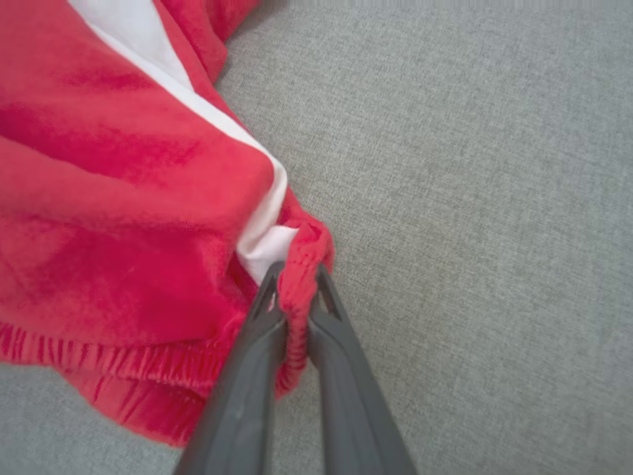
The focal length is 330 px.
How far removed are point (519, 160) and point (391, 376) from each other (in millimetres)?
90

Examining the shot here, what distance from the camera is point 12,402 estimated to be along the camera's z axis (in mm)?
107

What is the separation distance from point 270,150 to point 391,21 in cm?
8.7

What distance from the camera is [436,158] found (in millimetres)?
122

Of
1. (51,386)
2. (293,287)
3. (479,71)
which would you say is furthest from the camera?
(479,71)

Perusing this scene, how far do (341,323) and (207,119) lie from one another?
0.261 feet

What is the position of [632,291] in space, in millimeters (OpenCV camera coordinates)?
(103, 18, 105)

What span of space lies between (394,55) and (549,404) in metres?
0.140

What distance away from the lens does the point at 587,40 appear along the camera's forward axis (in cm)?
14.5

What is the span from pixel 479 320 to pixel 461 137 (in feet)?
0.222

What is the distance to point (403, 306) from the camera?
107 millimetres

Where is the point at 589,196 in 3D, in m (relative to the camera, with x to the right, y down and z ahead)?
(0.097, -0.014, 0.116)

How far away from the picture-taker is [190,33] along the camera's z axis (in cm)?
13.0

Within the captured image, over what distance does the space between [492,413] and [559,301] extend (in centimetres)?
4.2

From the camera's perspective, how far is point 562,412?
0.096m

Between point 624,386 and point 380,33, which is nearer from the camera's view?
point 624,386

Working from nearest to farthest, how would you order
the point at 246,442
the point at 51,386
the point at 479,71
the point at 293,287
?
the point at 246,442 < the point at 293,287 < the point at 51,386 < the point at 479,71

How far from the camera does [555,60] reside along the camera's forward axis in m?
0.139

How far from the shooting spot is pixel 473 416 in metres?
0.097

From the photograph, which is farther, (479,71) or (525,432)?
(479,71)

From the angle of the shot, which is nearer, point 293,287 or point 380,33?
point 293,287

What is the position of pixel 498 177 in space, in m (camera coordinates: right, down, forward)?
(0.066, -0.022, 0.119)

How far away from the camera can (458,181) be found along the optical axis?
0.389 ft
